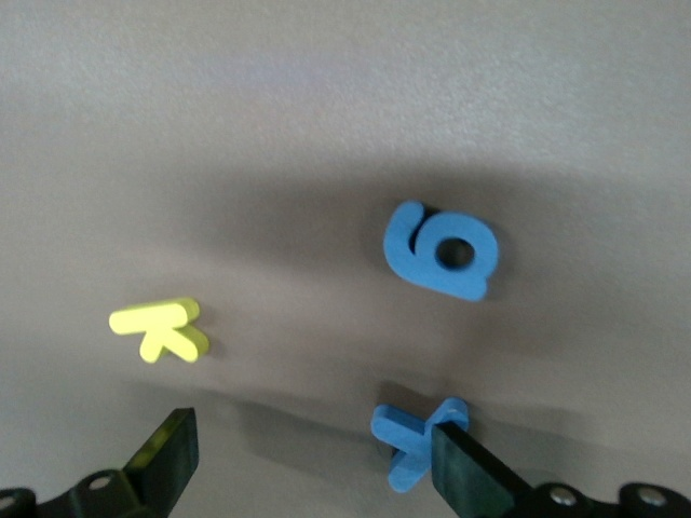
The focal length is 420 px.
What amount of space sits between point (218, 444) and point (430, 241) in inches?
4.69

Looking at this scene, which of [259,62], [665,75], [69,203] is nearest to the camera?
[665,75]

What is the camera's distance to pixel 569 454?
139mm

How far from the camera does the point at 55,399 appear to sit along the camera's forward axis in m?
0.18

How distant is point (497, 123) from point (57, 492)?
24.4 centimetres

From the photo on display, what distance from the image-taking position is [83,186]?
0.15m

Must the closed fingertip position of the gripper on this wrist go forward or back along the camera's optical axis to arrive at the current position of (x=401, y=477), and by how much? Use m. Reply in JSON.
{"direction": "back", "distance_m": 0.019}

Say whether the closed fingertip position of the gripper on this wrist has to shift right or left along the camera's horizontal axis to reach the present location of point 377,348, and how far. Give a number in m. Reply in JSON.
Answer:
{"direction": "right", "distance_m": 0.021}

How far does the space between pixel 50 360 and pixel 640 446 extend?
0.23 meters

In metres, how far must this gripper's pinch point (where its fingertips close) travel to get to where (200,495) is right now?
0.07

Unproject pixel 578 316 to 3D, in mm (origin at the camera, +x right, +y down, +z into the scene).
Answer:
(71, 17, 128)

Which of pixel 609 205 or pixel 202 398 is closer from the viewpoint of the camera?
pixel 609 205

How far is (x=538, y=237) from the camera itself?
4.94 inches

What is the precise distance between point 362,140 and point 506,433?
0.358 feet

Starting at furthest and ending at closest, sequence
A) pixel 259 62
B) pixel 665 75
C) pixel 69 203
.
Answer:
pixel 69 203
pixel 259 62
pixel 665 75

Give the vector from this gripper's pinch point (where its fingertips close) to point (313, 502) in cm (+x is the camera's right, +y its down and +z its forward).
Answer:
(-0.3, 3.6, 0.0)

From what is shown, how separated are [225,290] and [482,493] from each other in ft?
0.34

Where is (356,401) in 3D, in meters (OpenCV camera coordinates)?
(0.003, 0.051, 0.151)

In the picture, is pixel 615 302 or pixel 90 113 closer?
pixel 615 302

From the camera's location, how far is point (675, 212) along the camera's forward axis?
0.381ft

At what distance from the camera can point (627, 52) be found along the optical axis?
11.0 centimetres

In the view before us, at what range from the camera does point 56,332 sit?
0.17 metres

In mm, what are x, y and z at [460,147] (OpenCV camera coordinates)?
(33, -34, 124)

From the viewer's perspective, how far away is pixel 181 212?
0.15 meters

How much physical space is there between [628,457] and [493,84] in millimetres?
126

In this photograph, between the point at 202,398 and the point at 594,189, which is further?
the point at 202,398

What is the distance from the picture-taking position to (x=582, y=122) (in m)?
0.12
